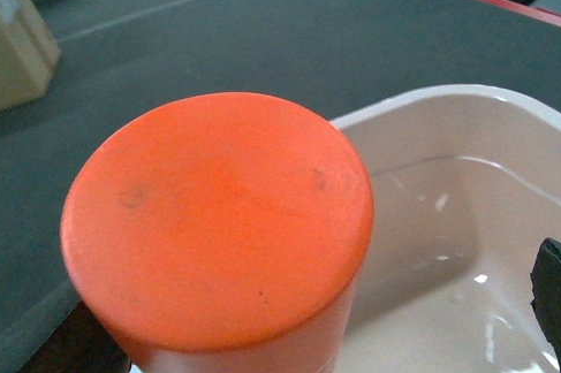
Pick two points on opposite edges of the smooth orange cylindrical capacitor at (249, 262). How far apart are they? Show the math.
Real size ≈ 4.3 cm
Edges: (63, 212), (352, 291)
Size in the image = √((352 − 63)² + (291 − 212)²) = 300 px
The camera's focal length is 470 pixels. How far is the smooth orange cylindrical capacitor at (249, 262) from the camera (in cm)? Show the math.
Depth = focal length × real size ÷ size in the image = 470 × 4.3 ÷ 300 = 6.7 cm
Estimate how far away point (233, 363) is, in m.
0.063
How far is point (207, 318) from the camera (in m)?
0.060
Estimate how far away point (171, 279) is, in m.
0.062
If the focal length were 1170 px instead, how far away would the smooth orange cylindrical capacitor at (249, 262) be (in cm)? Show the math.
Depth = focal length × real size ÷ size in the image = 1170 × 4.3 ÷ 300 = 16.8 cm
